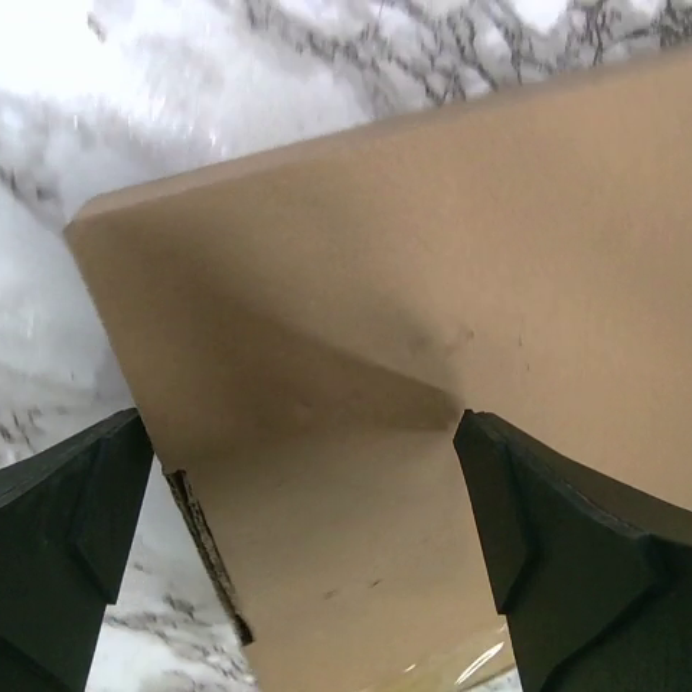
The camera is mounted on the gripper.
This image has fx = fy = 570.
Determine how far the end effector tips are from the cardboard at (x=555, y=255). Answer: 0.080 m
